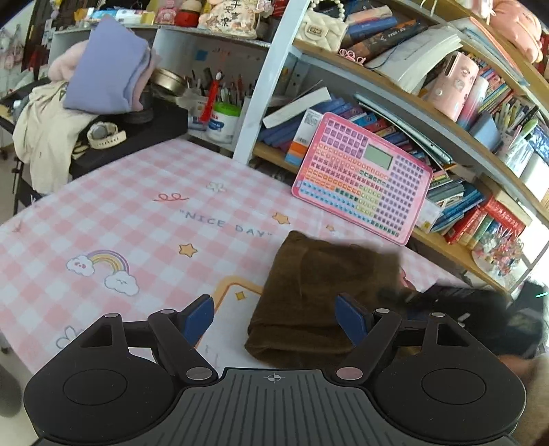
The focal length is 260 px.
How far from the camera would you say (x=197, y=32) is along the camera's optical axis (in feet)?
1.726

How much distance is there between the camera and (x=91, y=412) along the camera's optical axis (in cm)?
3.7

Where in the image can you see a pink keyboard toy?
[364,178]

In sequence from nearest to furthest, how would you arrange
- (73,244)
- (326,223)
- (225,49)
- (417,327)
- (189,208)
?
(417,327)
(73,244)
(189,208)
(326,223)
(225,49)

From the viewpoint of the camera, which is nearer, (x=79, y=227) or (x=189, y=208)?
(x=79, y=227)

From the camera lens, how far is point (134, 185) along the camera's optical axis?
397mm

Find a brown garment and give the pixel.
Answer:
(319, 302)

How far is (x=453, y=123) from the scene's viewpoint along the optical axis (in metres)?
0.426

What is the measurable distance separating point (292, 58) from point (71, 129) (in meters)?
0.604

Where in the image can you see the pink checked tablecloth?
[137,213]

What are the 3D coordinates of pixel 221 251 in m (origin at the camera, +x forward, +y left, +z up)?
(0.354, 0.075, -0.022)

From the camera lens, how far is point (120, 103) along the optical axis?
1.324 ft

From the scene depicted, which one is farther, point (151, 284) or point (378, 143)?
point (378, 143)

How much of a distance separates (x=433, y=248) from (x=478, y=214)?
18.5 cm

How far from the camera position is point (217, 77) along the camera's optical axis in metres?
0.528

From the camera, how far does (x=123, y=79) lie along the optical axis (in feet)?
1.294

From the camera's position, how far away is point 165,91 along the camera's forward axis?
594mm

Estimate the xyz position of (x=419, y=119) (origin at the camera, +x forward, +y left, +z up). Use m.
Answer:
(0.556, -0.385, 0.313)

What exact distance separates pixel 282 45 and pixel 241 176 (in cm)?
31.3

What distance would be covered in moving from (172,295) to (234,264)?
101mm
